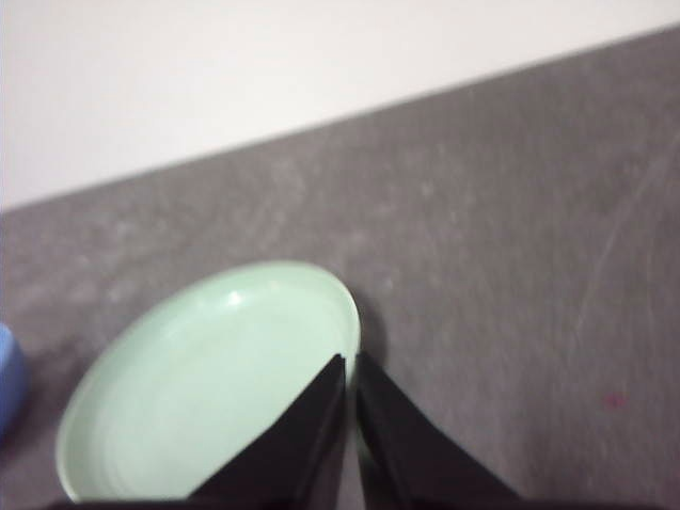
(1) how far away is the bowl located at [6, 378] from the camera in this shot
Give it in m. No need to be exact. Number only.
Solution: 0.34
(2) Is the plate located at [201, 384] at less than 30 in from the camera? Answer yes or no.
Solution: Yes.
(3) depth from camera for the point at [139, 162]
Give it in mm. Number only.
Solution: 788
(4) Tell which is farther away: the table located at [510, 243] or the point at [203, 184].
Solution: point at [203, 184]
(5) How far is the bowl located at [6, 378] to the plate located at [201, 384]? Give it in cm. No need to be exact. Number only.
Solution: 14
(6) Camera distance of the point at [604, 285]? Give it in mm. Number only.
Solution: 288
